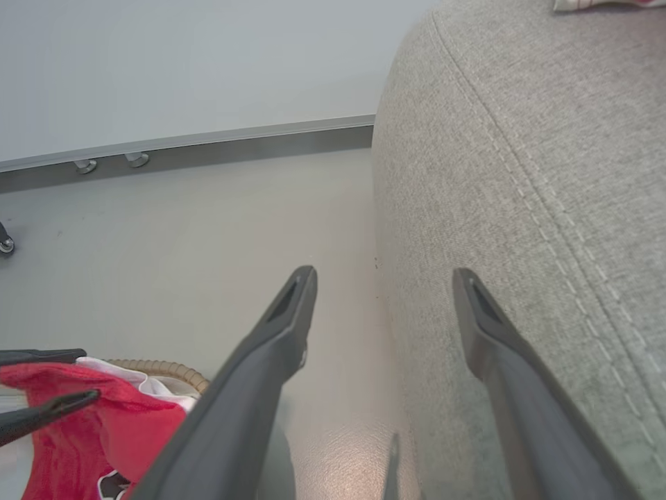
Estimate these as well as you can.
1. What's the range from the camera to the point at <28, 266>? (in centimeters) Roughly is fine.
58 cm
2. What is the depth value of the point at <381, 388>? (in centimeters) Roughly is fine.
39 cm
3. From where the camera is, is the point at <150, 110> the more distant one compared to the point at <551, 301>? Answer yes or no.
Yes
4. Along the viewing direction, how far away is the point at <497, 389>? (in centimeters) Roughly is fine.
7 cm
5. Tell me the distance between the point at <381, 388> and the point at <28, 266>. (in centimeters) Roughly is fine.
59 cm
